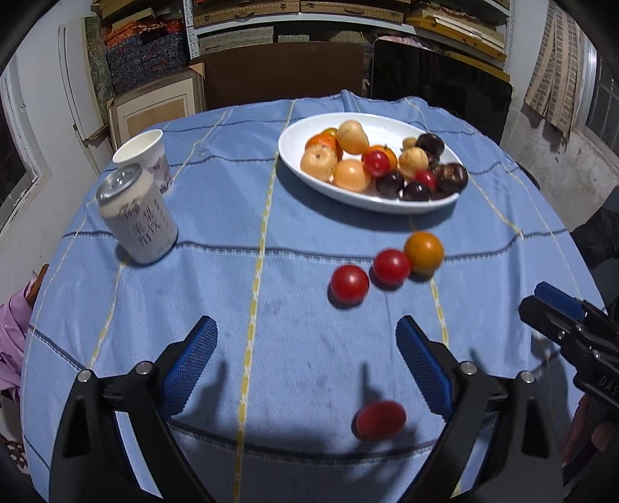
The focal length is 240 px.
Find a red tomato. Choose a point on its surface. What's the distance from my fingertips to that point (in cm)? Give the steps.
Where the fingertips would meet: pixel (305, 317), depth ~ 13.1 cm
Red tomato: pixel (349, 280), depth ~ 17.1 cm
Forward = object depth - fingertip depth = 17.1 - 13.1 = 4.0 cm
Right of the fingertips ~ 3.2 cm
Down from the fingertips ~ -1.6 cm
Total distance = sqrt(forward**2 + right**2 + down**2) = sqrt(4.0**2 + 3.2**2 + (-1.6)**2) = 5.4 cm
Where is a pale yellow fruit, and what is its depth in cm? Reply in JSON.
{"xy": [353, 140], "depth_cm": 24.0}
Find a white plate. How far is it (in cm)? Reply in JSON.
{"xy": [381, 130], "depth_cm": 35.7}
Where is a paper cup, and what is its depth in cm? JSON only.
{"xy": [145, 149], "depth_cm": 20.5}
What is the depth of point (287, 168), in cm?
30.1
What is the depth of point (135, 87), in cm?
84.5
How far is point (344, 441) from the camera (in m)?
0.122
